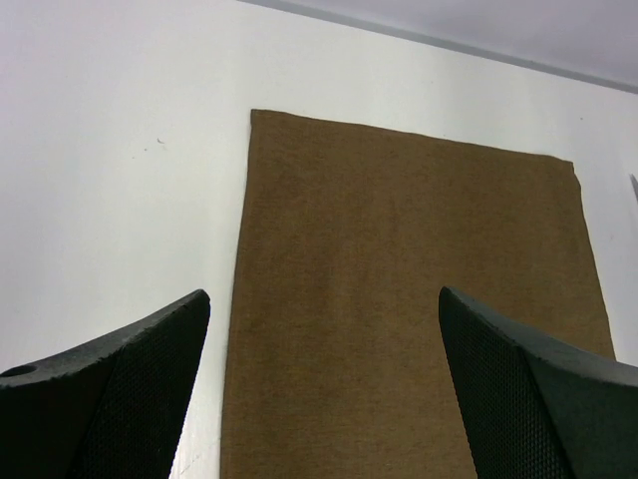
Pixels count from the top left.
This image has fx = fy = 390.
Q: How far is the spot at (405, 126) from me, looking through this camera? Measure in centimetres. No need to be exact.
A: 52 cm
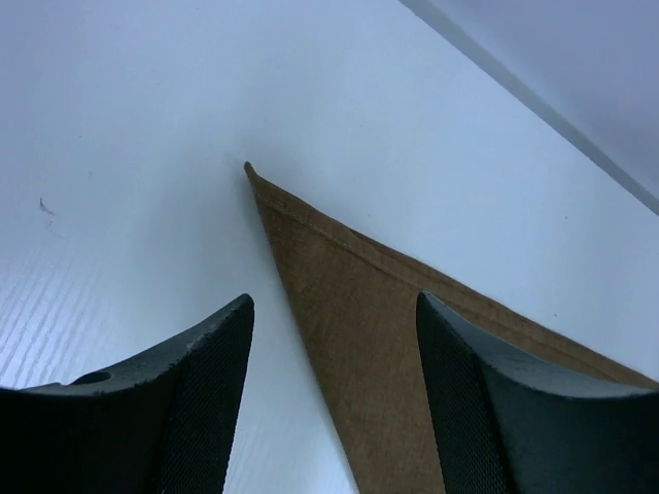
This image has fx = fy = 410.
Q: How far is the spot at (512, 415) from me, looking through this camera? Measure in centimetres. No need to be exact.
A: 7 cm
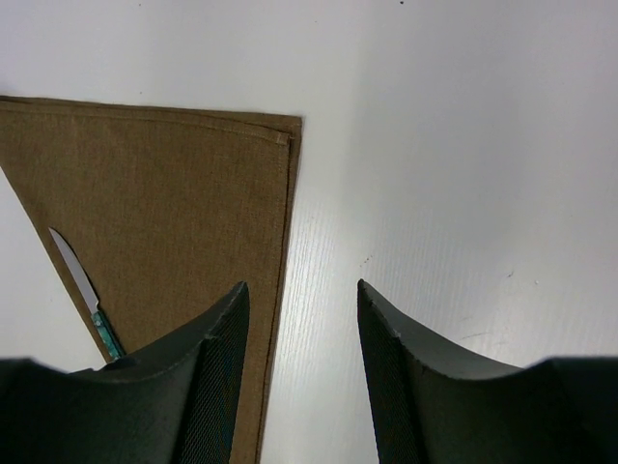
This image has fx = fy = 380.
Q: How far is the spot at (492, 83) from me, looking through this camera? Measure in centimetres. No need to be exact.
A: 27 cm
